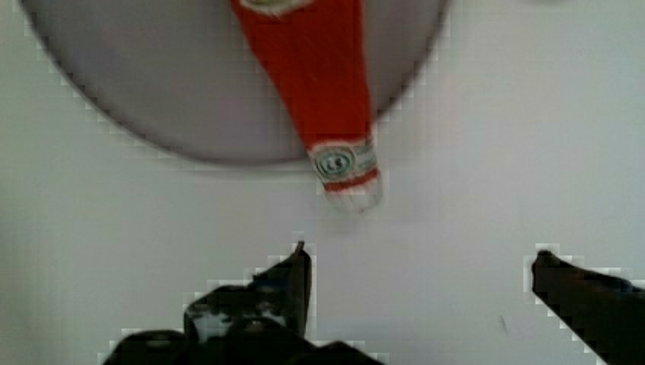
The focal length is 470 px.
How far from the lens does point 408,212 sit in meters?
0.28

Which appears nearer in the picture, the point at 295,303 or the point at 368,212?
the point at 295,303

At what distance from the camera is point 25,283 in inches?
11.16

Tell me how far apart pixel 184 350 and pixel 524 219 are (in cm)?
23.6

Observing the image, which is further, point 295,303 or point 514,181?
point 514,181

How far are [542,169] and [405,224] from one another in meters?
0.09

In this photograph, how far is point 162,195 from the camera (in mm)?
289

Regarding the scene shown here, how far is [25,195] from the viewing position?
0.29 m

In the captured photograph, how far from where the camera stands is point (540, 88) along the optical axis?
0.29 metres

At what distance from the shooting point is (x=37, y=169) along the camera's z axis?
0.29 meters

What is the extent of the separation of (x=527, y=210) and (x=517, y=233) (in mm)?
15

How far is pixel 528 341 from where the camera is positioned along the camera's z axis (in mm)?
268

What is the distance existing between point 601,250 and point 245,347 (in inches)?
9.96

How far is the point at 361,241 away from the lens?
28.0 cm

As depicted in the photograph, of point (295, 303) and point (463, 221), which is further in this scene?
point (463, 221)

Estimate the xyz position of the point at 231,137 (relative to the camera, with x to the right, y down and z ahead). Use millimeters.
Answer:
(-57, -23, 278)

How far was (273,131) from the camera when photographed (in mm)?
277

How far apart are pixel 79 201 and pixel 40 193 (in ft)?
0.09

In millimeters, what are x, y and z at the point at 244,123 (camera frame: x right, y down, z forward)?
(-50, -32, 277)

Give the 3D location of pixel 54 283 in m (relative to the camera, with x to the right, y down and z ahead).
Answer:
(-0.165, 0.064, 0.283)

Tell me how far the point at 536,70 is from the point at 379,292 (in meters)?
0.17
